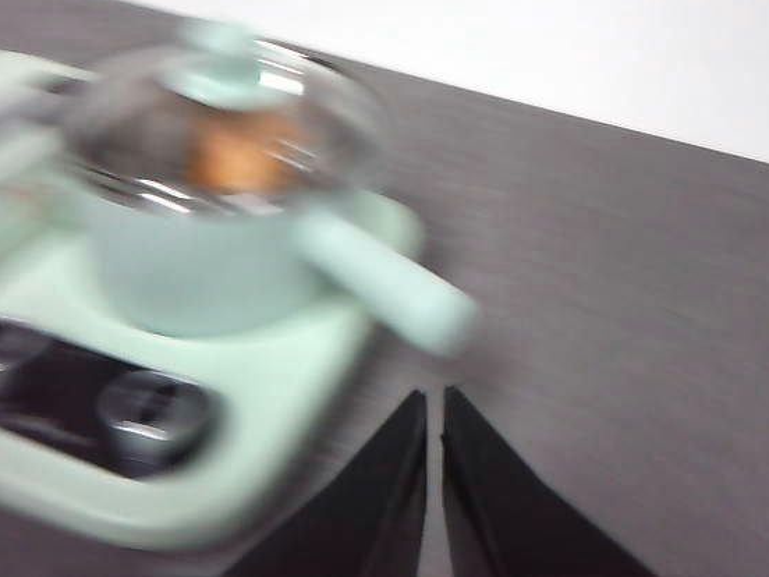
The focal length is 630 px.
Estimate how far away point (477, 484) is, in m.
0.085
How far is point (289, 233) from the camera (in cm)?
28.7
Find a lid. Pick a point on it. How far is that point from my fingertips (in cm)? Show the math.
Where the fingertips would meet: at (436, 410), depth ≈ 12.3 cm
Lid: at (227, 121), depth ≈ 30.9 cm
Ahead = object depth − fingertip depth = 30.9 − 12.3 = 18.6 cm
Right of the fingertips ≈ -10.1 cm
Down from the fingertips ≈ -9.7 cm
Straight-line distance = √(ahead² + right² + down²) = √(18.6² + (-10.1)² + (-9.7)²) = 23.3 cm
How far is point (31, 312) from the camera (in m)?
0.313
